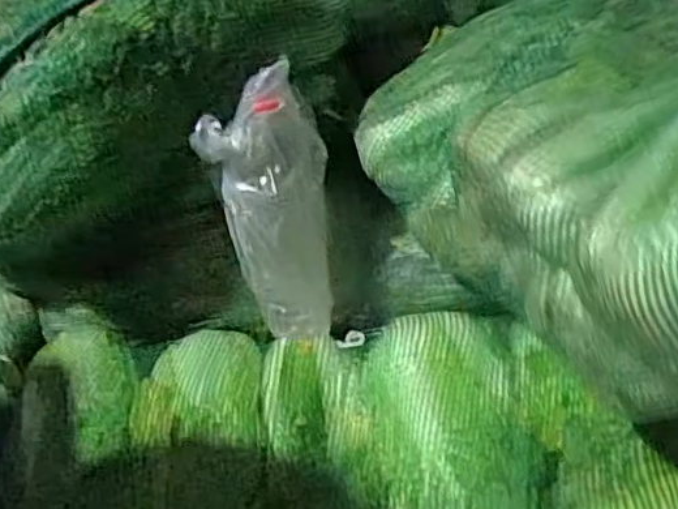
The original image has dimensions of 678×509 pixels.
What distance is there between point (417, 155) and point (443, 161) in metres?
0.026

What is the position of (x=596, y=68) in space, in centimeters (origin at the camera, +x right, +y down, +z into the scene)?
(20.3, -14.7, 60.9)

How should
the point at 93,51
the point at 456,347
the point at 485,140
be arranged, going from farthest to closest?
1. the point at 456,347
2. the point at 93,51
3. the point at 485,140

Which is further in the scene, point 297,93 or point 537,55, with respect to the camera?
point 297,93

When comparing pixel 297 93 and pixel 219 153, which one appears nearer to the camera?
pixel 219 153

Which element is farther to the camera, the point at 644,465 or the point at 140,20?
the point at 140,20

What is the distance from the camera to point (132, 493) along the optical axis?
675 mm

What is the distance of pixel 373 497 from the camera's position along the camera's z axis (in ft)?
2.199

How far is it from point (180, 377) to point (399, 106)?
0.341 metres

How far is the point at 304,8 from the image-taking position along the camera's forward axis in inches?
29.84

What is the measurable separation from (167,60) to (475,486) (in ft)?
1.482

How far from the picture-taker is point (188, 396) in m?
0.742

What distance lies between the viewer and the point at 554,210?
490 mm

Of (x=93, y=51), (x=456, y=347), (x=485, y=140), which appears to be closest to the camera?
(x=485, y=140)

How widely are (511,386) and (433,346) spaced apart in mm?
81

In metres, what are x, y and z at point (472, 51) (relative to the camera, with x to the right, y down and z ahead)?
(0.127, -0.193, 0.735)

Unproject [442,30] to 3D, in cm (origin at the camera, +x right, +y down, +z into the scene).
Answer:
(11.9, -25.7, 88.8)

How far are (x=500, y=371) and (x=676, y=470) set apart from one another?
171mm

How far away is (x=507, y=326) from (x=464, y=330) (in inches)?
1.62

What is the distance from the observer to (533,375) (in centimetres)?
69.5

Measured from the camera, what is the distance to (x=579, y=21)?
2.312ft

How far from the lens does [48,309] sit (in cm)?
87.7

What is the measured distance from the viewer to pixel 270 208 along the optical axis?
70.7 cm
